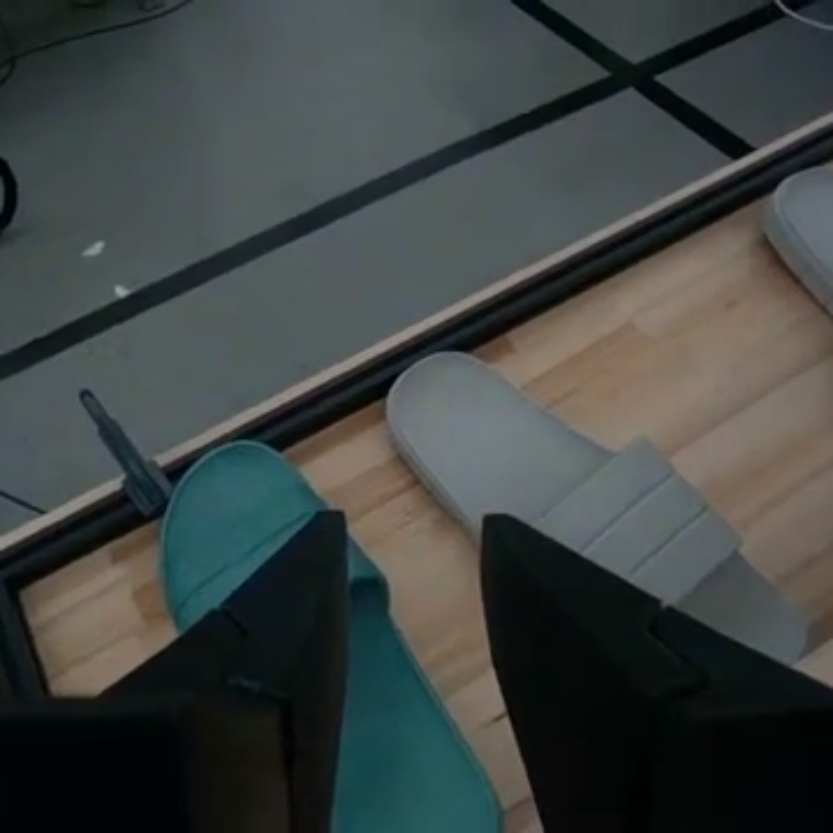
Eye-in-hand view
my fingertips and the teal slide seen at (413, 778): how far apart?
[1] 60 mm [2] 130 mm [3] 281 mm
3
